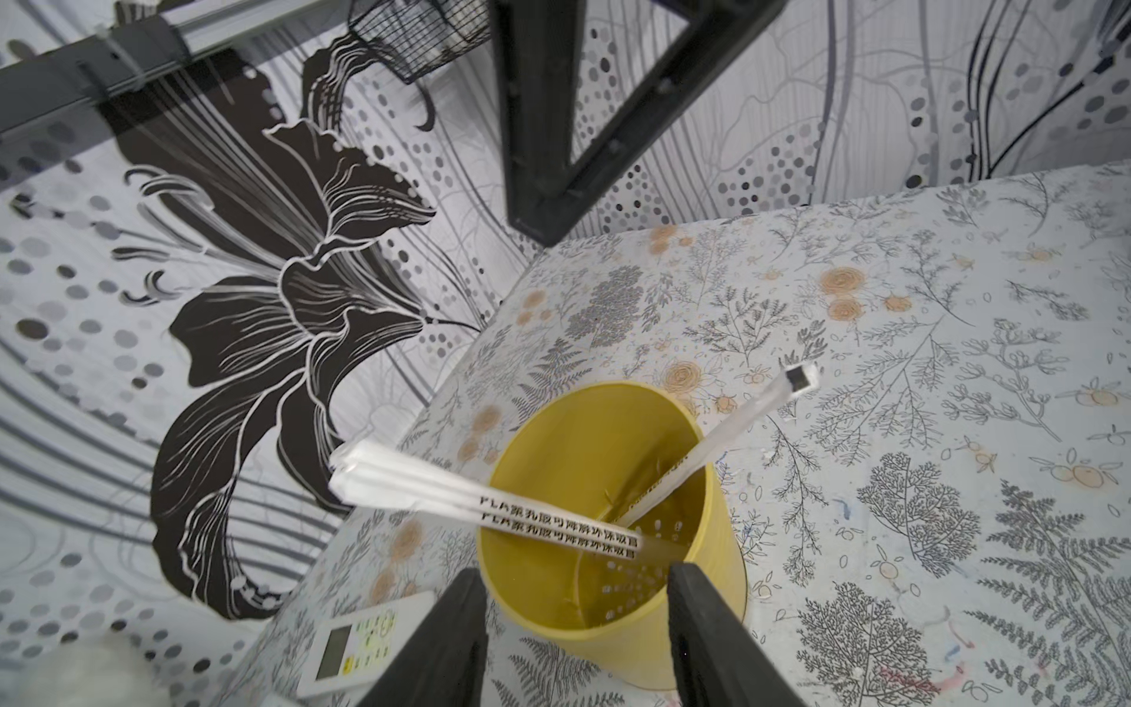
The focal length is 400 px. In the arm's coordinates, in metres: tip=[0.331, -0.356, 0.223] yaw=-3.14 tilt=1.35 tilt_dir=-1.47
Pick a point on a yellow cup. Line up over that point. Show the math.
Yellow cup: at (610, 435)
Where the gripper would land: below the picture
Gap right in the picture: about -0.016 m
Gap up in the picture: about 0.115 m
Picture right, in the arm's axes = (cos(yaw), sin(yaw)) = (cos(-3.14), sin(-3.14)) = (-1.000, -0.002)
Picture up, in the arm's axes = (-sin(yaw), cos(yaw)) = (0.002, -1.000)
Move = gap right * picture right + gap up * picture up = -0.016 * (-1.000, -0.002) + 0.115 * (0.002, -1.000) = (0.016, -0.115) m
Goal = tip + move = (0.331, -0.356) + (0.016, -0.115) = (0.347, -0.471) m
Length of the move = sqrt(0.016^2 + (-0.115)^2) = 0.116 m
Lined up before moving (within 0.02 m)? 0.116 >= 0.02, so no
